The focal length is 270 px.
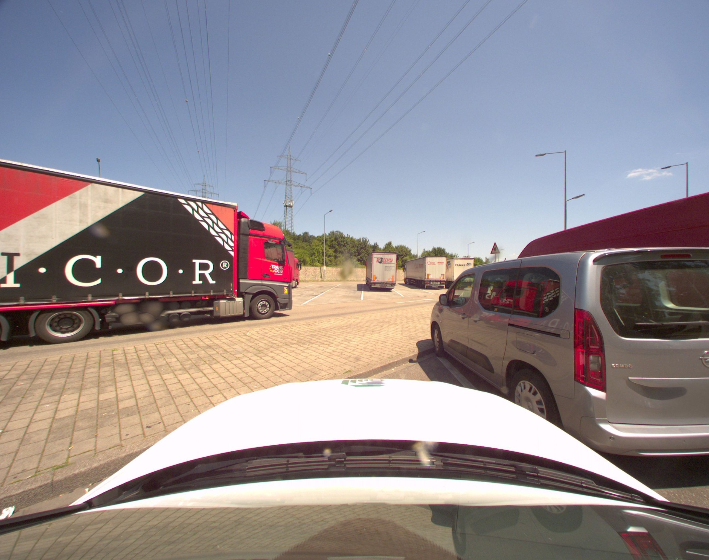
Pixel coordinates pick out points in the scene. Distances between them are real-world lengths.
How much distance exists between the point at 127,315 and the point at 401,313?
332 inches

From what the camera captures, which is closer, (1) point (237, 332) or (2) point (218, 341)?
(2) point (218, 341)

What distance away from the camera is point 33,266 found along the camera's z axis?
5.86m

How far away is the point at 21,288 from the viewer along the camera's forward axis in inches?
226

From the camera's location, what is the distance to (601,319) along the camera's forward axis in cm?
203

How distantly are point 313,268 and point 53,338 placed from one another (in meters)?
41.7

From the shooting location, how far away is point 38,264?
5928 mm

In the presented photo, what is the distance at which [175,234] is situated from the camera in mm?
7811

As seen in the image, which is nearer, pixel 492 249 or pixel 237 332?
pixel 237 332

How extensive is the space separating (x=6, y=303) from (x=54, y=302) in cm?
66

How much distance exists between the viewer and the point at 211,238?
8539 mm

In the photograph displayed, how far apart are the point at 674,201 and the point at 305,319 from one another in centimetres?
918

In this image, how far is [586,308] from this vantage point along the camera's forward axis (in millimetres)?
2080

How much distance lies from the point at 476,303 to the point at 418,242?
67354 millimetres

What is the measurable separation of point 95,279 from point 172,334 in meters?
2.20

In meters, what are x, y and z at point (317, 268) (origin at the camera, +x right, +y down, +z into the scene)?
(-7.64, -1.87, 48.35)

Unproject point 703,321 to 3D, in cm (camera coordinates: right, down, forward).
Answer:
(270, 33, 208)

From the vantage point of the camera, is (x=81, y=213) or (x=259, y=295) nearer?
(x=81, y=213)

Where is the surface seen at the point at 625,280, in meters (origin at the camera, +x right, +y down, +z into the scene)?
(2.07, 0.02, 2.06)

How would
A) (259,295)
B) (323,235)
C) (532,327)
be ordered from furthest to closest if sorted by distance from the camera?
(323,235), (259,295), (532,327)

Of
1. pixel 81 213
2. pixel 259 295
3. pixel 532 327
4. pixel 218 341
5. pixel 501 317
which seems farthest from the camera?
pixel 259 295

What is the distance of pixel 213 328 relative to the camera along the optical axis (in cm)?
804

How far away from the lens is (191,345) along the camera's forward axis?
547 cm
